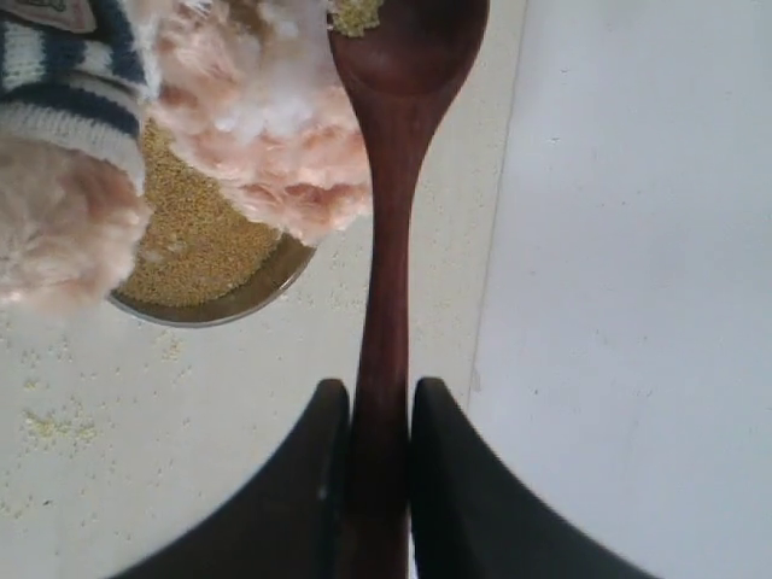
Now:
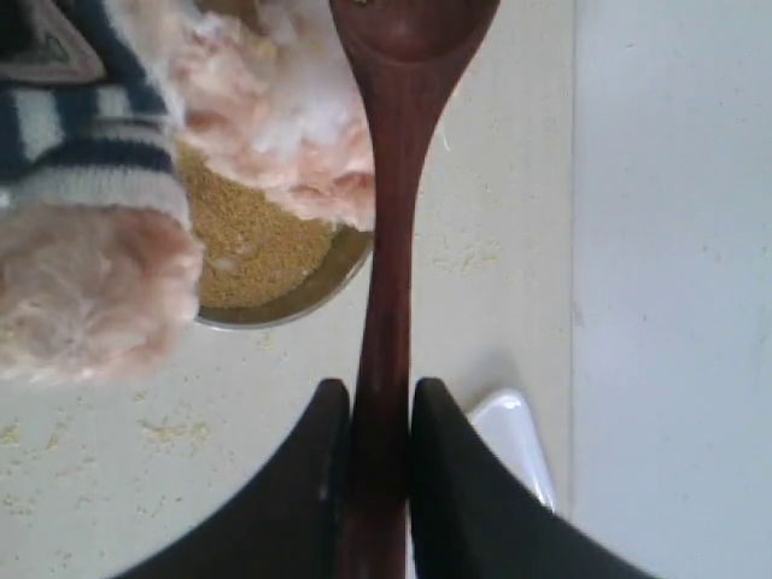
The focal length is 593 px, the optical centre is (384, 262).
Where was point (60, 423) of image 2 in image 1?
out of view
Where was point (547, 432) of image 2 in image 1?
hidden
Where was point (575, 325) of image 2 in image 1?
[473, 390]
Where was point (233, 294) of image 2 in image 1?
[154, 289]
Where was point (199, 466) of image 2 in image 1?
[77, 469]
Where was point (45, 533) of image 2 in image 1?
out of view
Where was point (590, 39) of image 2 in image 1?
[520, 132]
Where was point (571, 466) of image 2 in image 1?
hidden
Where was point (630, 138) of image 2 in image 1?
[543, 223]
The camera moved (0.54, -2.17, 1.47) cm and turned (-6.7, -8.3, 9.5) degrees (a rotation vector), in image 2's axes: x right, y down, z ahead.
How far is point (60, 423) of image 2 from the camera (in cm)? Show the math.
Same point in image 1: out of view, so can't triangulate
Estimated depth ~ 29.0 cm
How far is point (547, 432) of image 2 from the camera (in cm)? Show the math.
Same point in image 1: hidden, so can't triangulate
Estimated depth ~ 51.7 cm
